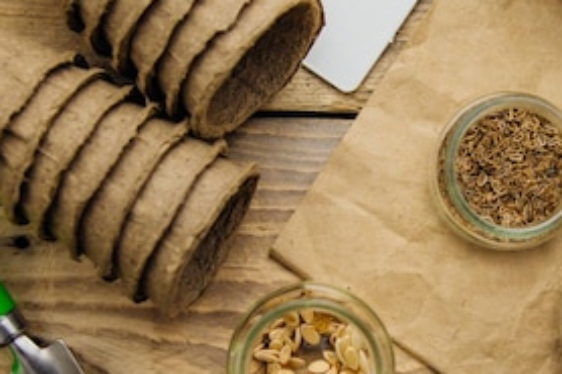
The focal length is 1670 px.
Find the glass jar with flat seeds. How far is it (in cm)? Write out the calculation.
Pixel: (310, 366)
Edge pixels: (229, 370), (395, 360)
Span in pixels = √((395 − 229)² + (370 − 360)²) = 166 px
Real span ≈ 6.8 cm
Distance = focal length × real span / span in pixels = 1670 × 6.8 / 166 = 68.4 cm
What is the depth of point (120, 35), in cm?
63.0
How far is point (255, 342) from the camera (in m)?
0.68
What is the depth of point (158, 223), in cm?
62.6
